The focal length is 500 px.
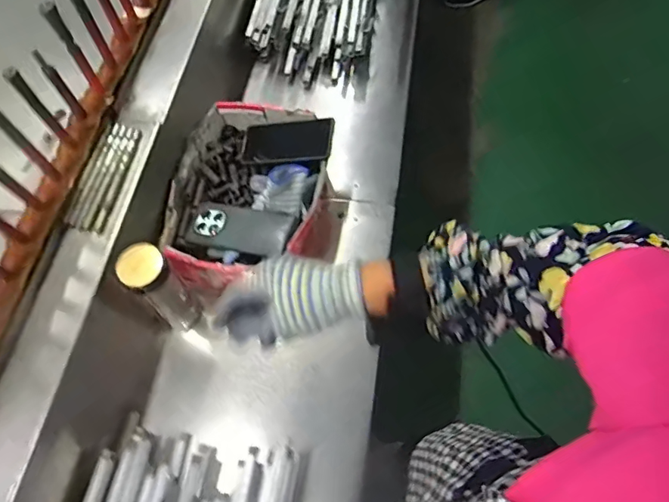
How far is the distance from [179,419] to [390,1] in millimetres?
977

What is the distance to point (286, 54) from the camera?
3.361 feet

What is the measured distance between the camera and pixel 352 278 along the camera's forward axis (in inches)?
16.36

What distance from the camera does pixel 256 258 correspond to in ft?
2.380

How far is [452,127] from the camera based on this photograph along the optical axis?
1.683 meters

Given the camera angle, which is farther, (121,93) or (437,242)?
(121,93)

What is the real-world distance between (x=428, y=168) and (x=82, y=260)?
1.190 m

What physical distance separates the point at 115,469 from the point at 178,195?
39.7cm

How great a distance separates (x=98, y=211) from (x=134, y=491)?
37.0 centimetres

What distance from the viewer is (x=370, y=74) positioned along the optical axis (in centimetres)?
103.1

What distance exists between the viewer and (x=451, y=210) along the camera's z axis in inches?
63.76

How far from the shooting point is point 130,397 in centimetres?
72.3

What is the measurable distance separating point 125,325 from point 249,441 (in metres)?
0.243

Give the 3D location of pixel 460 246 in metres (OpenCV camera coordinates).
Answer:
(0.104, -0.004, 0.410)

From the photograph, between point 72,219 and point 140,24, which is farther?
point 140,24

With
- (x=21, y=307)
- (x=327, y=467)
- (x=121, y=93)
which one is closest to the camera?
(x=21, y=307)

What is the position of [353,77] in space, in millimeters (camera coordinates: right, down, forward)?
(39, -358, 1022)

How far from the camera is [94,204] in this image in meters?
0.678

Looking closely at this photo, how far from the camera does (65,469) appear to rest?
0.625 m

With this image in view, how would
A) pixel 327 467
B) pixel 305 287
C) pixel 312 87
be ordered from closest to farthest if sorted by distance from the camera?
pixel 305 287, pixel 327 467, pixel 312 87

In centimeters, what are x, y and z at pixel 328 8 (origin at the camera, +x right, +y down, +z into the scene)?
(-1.3, -51.2, 104.9)

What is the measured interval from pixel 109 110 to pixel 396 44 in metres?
0.597

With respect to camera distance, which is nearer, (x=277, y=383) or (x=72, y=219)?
(x=72, y=219)
